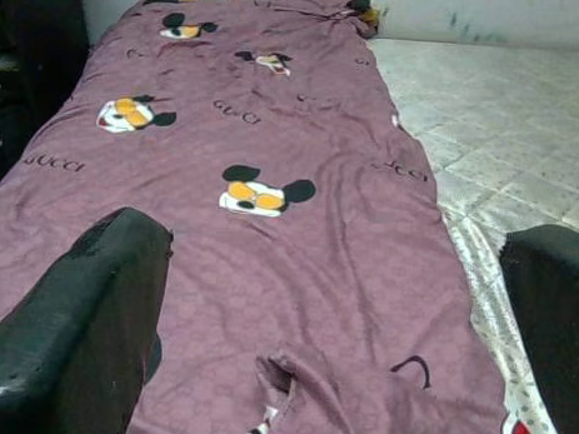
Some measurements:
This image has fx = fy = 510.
the surface at x=239, y=240 depth:
63.5cm
the surface at x=424, y=108 depth value:
102.2cm
sensor-to-surface at x=415, y=233 distance:
65.7cm
